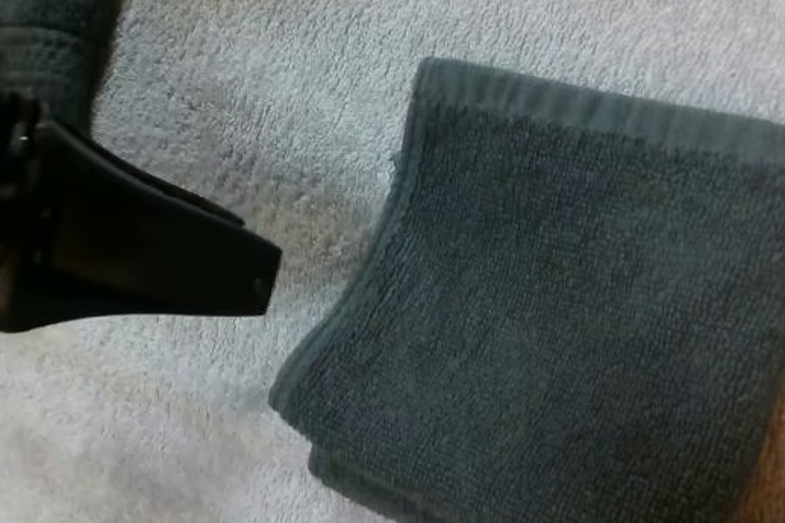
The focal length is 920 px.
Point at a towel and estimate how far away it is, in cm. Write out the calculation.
Pixel: (540, 378)
Opposite edges: (366, 261), (779, 392)
Size in pixels = sqrt((779 - 366)**2 + (392 - 261)**2) = 433 px
True size ~ 14.3 cm
Distance = focal length * true size / size in pixels = 920 * 14.3 / 433 = 30.4 cm
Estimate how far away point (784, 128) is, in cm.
28.2
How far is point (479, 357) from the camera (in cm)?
31.0
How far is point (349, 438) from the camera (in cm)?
32.8
